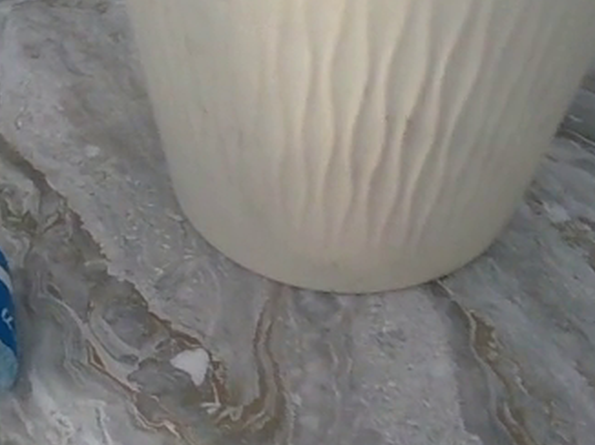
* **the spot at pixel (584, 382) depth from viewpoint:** 14 inches.
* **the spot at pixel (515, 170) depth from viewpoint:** 14 inches.
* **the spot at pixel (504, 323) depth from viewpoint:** 15 inches.
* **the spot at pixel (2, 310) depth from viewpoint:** 13 inches.
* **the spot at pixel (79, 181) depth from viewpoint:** 18 inches.
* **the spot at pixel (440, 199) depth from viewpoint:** 13 inches.
